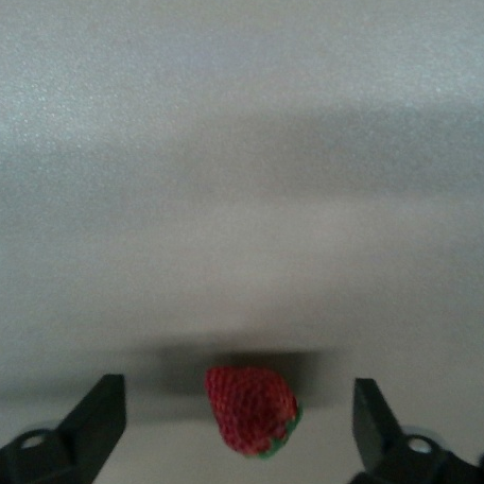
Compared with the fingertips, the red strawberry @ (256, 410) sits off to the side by 0.7 cm right.
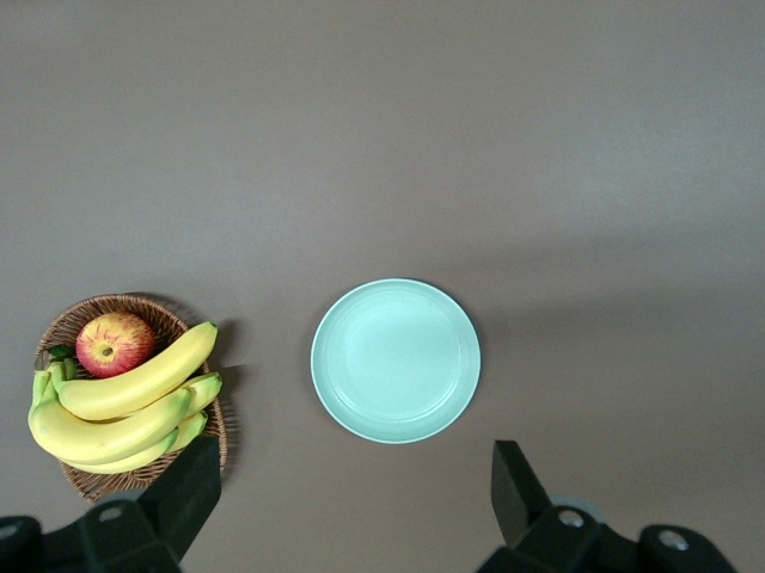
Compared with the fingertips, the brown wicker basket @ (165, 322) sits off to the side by 24.6 cm left.
